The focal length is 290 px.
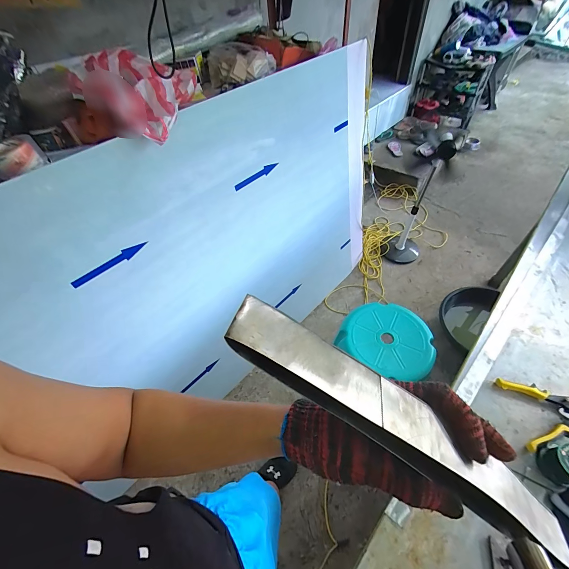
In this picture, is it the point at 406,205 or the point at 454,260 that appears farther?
the point at 406,205

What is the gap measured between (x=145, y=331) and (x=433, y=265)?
183.7cm

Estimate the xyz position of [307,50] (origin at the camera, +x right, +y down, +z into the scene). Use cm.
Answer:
(10.0, -100.0, 122.7)

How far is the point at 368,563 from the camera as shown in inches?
21.21

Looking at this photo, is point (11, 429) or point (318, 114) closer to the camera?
point (11, 429)

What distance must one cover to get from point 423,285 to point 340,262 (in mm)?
588

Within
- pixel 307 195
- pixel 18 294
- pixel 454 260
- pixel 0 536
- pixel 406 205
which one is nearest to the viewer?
pixel 0 536

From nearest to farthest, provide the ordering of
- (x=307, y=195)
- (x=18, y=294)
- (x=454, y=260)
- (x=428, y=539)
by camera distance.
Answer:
(x=428, y=539)
(x=18, y=294)
(x=307, y=195)
(x=454, y=260)

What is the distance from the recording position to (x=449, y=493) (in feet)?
0.64

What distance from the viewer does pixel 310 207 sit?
1.39 metres

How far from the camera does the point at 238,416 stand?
11.35 inches

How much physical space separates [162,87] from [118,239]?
41.6cm

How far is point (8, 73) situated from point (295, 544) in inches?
69.05

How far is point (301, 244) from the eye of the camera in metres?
1.43

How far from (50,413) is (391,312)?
2.894 feet

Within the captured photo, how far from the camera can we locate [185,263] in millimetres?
1012

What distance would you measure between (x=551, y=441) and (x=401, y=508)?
14.88 inches

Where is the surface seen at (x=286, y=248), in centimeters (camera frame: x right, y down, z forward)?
(1.1, -17.2, 135.4)

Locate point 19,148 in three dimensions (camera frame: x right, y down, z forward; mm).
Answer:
(-582, -300, 629)

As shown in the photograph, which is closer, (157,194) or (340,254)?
(157,194)

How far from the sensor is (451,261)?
6.491 feet

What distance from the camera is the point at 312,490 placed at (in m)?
1.22

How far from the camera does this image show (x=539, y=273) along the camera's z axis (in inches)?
36.94
